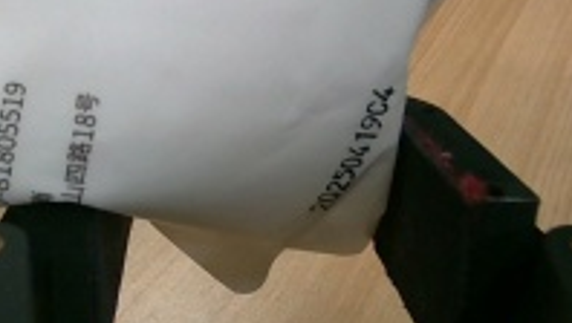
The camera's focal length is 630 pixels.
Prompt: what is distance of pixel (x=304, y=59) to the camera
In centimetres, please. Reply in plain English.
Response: From the viewpoint of this photo, pixel (x=304, y=59) is 7 cm away.

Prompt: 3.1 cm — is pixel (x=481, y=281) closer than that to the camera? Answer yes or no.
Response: No

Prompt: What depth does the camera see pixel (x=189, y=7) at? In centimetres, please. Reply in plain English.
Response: Measured from the camera, pixel (x=189, y=7) is 6 cm away.

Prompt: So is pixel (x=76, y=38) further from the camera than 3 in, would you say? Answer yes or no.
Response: No

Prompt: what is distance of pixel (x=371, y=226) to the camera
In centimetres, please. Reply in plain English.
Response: Pixel (x=371, y=226) appears at a camera distance of 9 cm.

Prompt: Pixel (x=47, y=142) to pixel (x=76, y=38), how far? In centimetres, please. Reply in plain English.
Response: Measured point to point, pixel (x=47, y=142) and pixel (x=76, y=38) are 1 cm apart.

